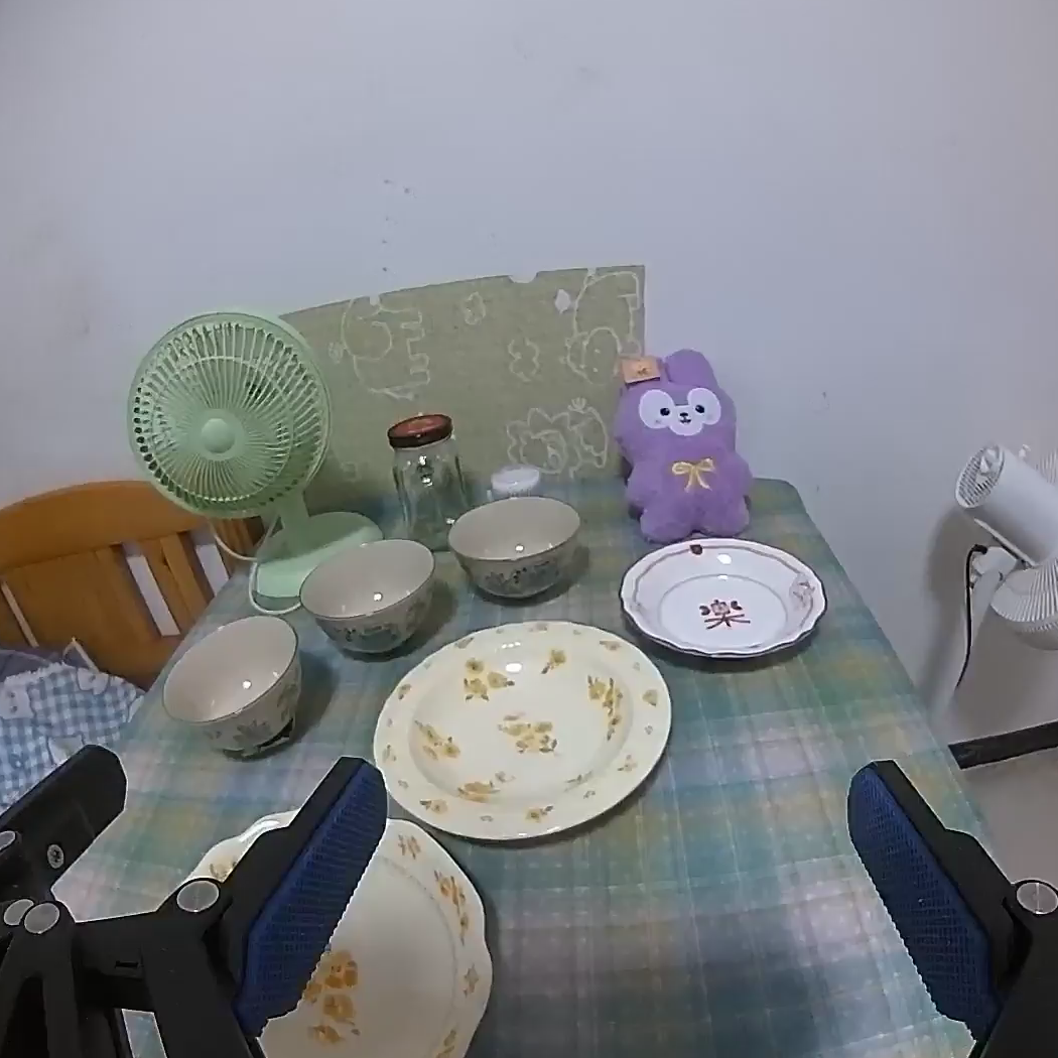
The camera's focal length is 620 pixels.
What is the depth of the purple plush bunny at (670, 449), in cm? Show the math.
True size ~ 12.1 cm
Edge pixels: (625, 458), (734, 437)
Apparent size = sqrt((734 - 625)**2 + (458 - 437)**2) = 111 px
Distance from the camera = focal length * true size / apparent size = 620 * 12.1 / 111 = 67.6 cm
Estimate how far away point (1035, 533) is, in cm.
62.6
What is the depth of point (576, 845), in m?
0.359
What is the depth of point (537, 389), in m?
0.716
